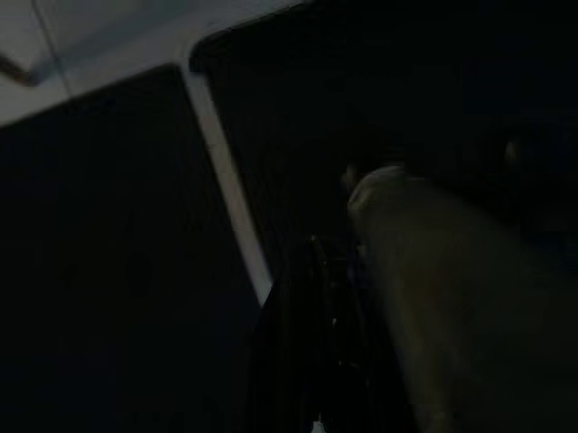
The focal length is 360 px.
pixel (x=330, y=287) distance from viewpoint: 8 centimeters
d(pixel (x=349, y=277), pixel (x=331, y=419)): 3 centimeters
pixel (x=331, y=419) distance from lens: 6 centimeters
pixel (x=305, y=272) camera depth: 8 centimeters
